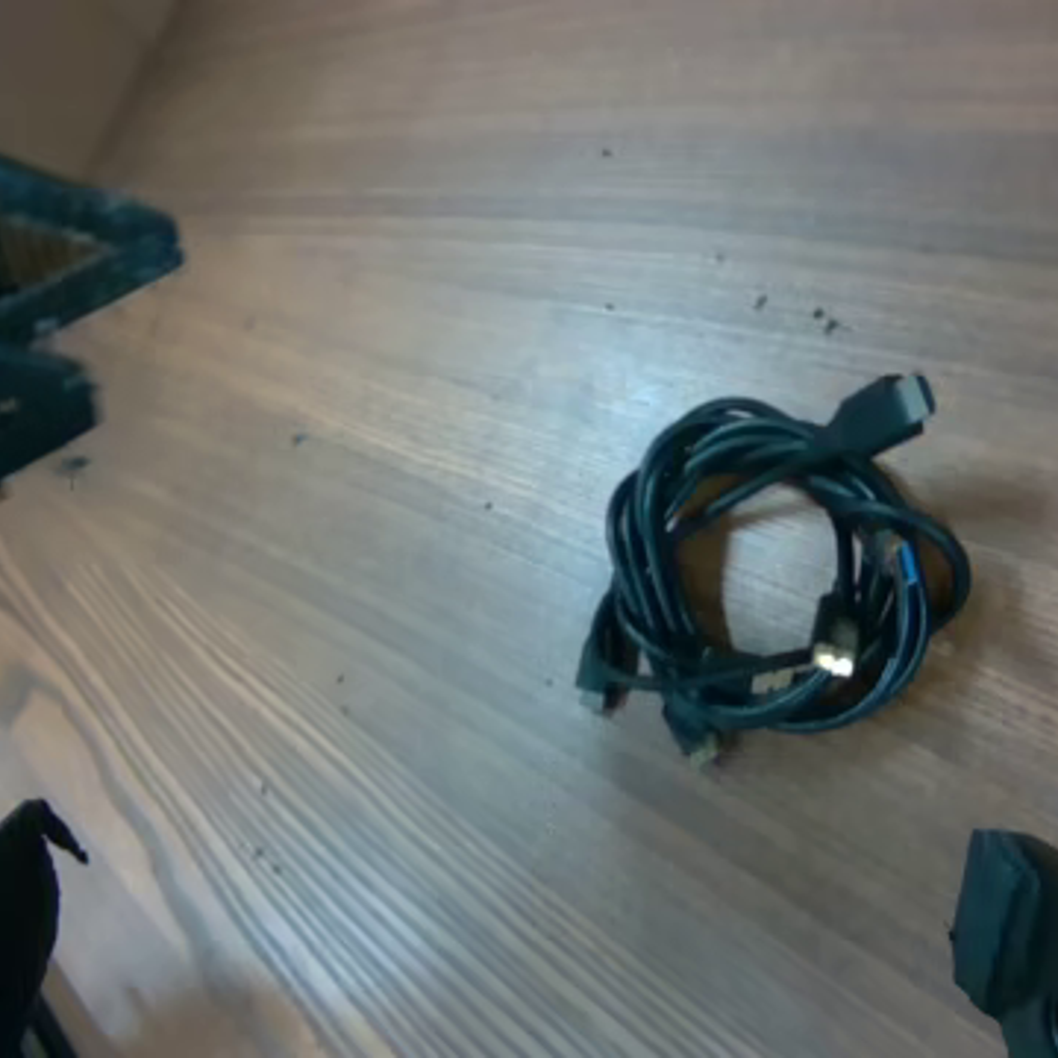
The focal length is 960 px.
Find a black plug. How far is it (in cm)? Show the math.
Location: (880, 415)
Edge pixels: (827, 442), (930, 391)
Size in the image = √((930 − 827)² + (442 − 391)²) = 115 px
Physical size ≈ 3.7 cm
Depth = focal length × physical size ÷ size in the image = 960 × 3.7 ÷ 115 = 30.9 cm
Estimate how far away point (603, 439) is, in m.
0.42
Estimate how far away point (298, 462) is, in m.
0.54
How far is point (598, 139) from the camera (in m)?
0.48
